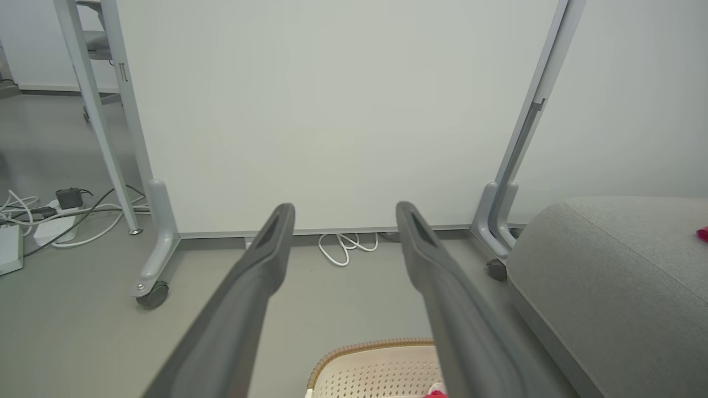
1. So how far away from us is the spot at pixel (254,14) in this picture, in meters? Just the number.
0.536
2. So how far away from us is the spot at pixel (206,89) in this picture, in meters? Just the number.
0.587
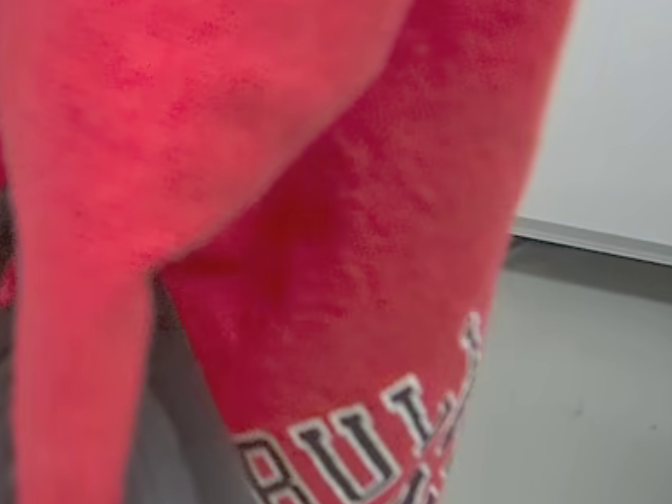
3. So how far away from us is the spot at pixel (567,222) in this picture, in meters? Just the number.
0.785
4. So how far away from us is the spot at pixel (603,323) in this picture, in meters? Just the number.
0.827
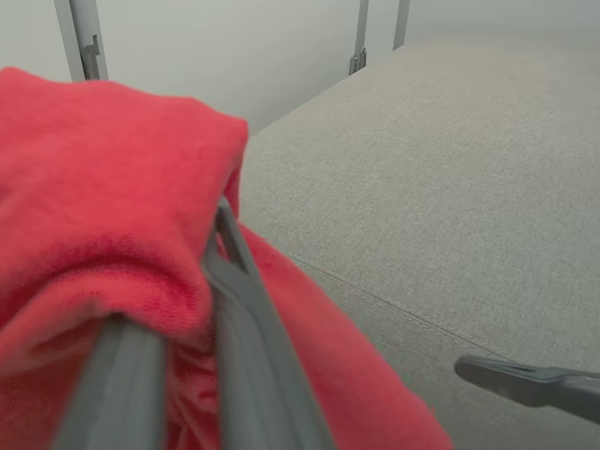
5. So how far away from us is the spot at pixel (260,153) in this picture, in meters? Just the number.
0.623
6. So how far away from us is the spot at pixel (260,319) in this picture, in meters? Just the number.
0.073
